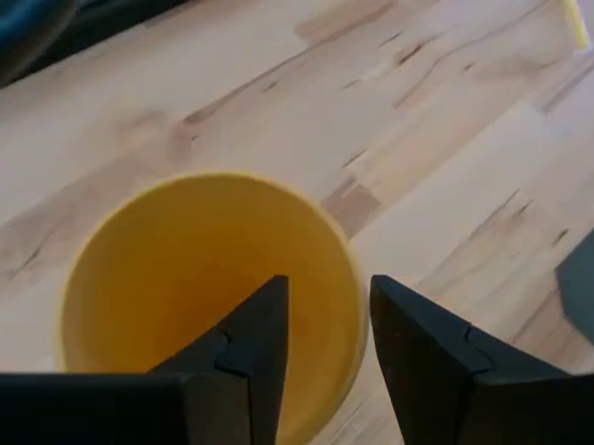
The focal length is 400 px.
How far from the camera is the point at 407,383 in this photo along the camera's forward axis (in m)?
0.081

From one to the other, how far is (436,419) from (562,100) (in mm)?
313

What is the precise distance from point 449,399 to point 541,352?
0.189 meters

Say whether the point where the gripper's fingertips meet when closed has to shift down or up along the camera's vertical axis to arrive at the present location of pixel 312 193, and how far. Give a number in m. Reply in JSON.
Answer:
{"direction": "up", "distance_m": 0.038}

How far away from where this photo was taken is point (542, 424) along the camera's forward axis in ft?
0.144

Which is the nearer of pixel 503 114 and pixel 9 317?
pixel 9 317

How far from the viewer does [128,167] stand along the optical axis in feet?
0.808

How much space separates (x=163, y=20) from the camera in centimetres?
30.5

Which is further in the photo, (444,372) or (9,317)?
(9,317)

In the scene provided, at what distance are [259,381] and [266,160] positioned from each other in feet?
0.664

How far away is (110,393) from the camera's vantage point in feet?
0.114

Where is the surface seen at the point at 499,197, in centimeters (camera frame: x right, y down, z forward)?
(12.9, -1.6, 25.6)

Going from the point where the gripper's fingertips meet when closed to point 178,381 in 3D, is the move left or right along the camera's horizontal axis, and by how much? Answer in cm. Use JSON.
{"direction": "left", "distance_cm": 2.0}

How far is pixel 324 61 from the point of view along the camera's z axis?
0.977 ft

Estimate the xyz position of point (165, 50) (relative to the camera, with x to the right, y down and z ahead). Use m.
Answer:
(-0.096, -0.126, 0.291)

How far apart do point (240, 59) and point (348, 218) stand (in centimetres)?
14.6

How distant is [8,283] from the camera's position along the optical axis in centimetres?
20.9

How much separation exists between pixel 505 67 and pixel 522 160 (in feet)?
0.286

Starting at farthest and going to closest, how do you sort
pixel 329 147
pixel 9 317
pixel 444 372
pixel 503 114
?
1. pixel 503 114
2. pixel 329 147
3. pixel 9 317
4. pixel 444 372

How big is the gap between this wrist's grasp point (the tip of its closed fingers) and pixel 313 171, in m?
0.154

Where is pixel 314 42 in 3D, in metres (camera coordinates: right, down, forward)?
(0.014, -0.137, 0.306)

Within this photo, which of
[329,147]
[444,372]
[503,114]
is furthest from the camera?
[503,114]

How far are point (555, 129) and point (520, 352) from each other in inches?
10.98

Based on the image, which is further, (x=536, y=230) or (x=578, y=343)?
(x=536, y=230)

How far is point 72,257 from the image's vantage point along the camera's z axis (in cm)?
21.8

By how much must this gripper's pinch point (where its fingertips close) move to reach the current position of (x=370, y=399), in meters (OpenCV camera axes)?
(0.027, 0.068, 0.088)

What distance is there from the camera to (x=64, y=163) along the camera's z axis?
0.800 ft
